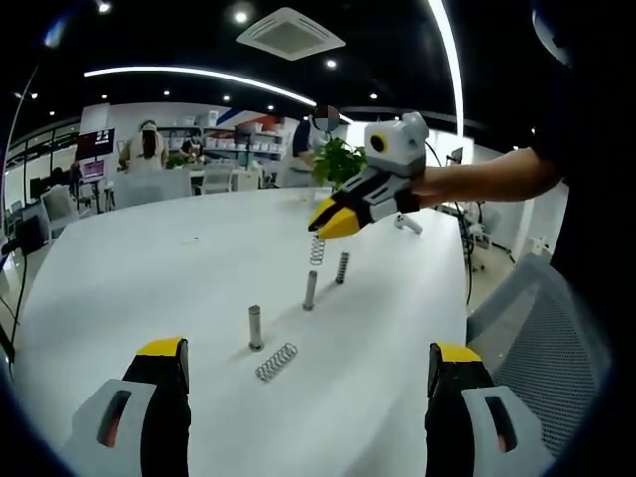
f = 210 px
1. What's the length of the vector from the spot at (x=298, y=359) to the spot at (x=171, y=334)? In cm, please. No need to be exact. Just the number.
16
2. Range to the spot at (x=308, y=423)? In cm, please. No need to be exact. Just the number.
13
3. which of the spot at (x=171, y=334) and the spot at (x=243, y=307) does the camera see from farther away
spot at (x=243, y=307)
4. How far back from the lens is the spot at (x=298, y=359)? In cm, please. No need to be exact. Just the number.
20
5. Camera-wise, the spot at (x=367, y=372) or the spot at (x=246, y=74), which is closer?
spot at (x=367, y=372)
